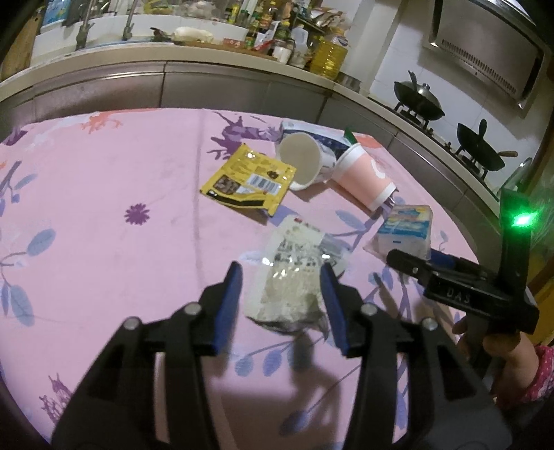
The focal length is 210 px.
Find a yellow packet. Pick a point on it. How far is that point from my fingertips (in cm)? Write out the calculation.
Where the fingertips would meet: pixel (280, 275), depth ≈ 13.1 cm
Yellow packet: pixel (252, 180), depth ≈ 24.3 cm
Ahead = object depth - fingertip depth = 24.3 - 13.1 = 11.2 cm
Right of the fingertips ≈ -3.2 cm
Down from the fingertips ≈ -8.0 cm
Distance = √(ahead² + right² + down²) = √(11.2² + (-3.2)² + (-8.0)²) = 14.1 cm
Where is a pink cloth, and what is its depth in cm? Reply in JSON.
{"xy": [108, 217], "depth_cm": 14.7}
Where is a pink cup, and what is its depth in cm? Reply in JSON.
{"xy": [358, 174], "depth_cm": 26.6}
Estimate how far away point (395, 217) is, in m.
0.245
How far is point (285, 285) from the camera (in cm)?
16.6
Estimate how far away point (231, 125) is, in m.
0.352
